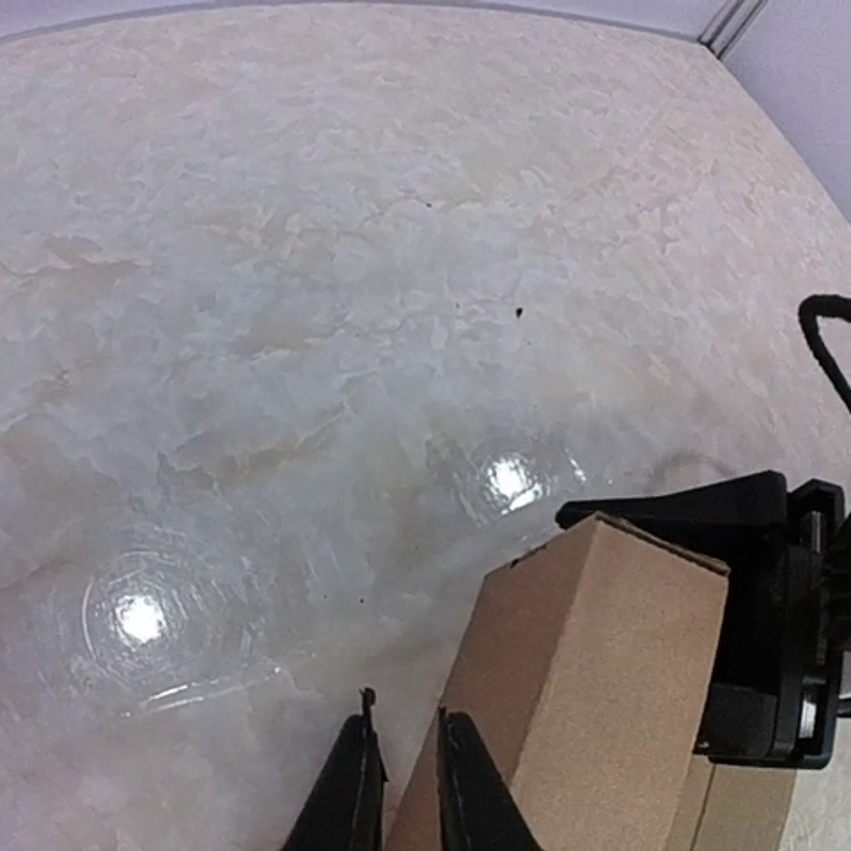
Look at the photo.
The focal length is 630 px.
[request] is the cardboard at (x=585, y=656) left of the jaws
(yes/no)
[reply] no
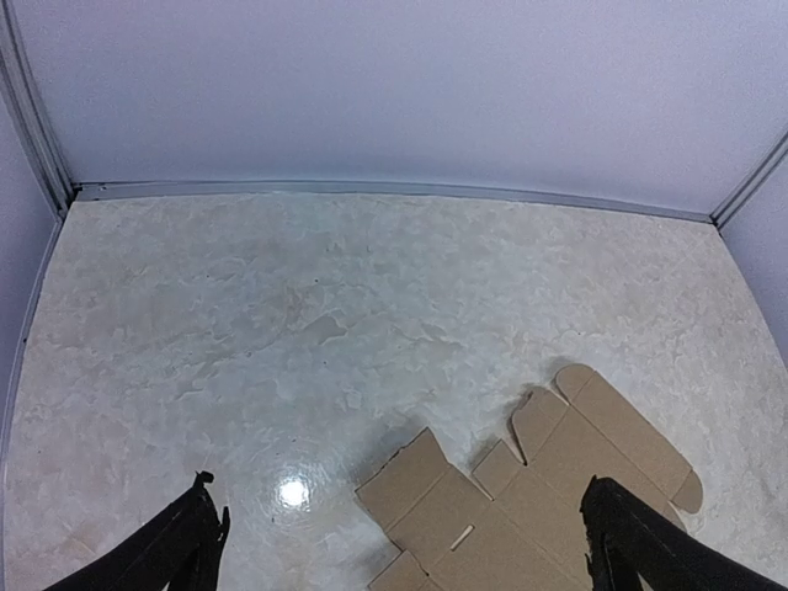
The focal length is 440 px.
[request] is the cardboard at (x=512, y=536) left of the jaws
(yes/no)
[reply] no
